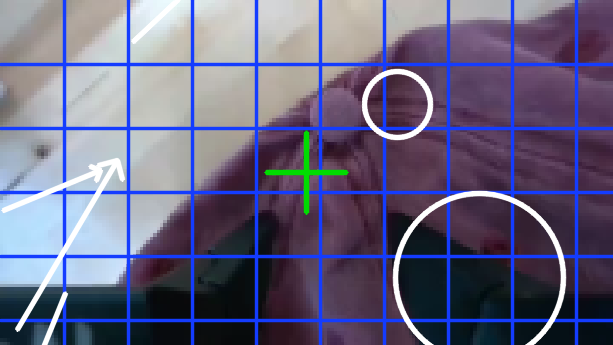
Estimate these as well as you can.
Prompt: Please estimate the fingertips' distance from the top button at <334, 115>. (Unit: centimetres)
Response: 4.0

